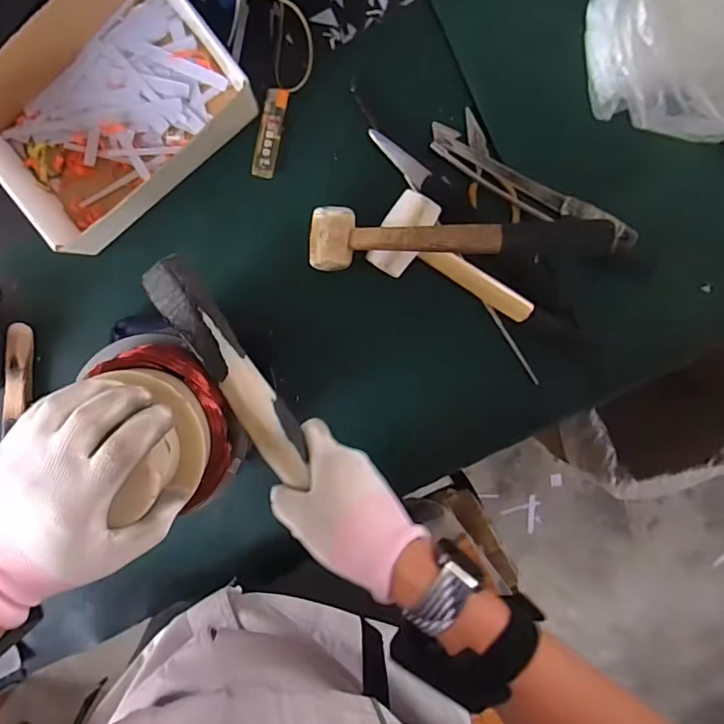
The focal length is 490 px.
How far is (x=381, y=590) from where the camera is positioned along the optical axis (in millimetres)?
345

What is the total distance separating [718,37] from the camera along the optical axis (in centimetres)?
47.3

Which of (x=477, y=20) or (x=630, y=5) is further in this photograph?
(x=477, y=20)

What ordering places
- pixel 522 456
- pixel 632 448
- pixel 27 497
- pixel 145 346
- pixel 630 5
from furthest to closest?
1. pixel 522 456
2. pixel 632 448
3. pixel 630 5
4. pixel 145 346
5. pixel 27 497

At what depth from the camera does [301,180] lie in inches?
19.84

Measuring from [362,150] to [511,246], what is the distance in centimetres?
18.3

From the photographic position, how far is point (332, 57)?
0.487 meters

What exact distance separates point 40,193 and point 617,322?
2.002ft

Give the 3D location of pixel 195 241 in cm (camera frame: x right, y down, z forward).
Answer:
(-18.1, -13.0, 49.6)

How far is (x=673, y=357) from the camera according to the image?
1.850 ft

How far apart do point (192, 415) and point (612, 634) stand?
1654 millimetres

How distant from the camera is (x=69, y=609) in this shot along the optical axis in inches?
22.26

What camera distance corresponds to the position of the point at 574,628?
5.096ft

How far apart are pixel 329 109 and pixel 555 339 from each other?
0.331m

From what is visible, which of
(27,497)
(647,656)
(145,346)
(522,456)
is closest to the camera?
(27,497)

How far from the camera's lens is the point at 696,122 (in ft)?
1.604

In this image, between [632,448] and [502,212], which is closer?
[502,212]

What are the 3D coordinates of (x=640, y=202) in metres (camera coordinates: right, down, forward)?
(0.299, -0.181, 0.605)

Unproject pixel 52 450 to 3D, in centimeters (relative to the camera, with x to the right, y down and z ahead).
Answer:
(-17.8, 5.0, 25.5)

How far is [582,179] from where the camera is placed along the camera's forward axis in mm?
688

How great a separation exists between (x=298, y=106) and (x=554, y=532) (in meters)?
1.359

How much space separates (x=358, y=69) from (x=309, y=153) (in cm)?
9.2

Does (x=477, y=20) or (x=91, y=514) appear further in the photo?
(x=477, y=20)
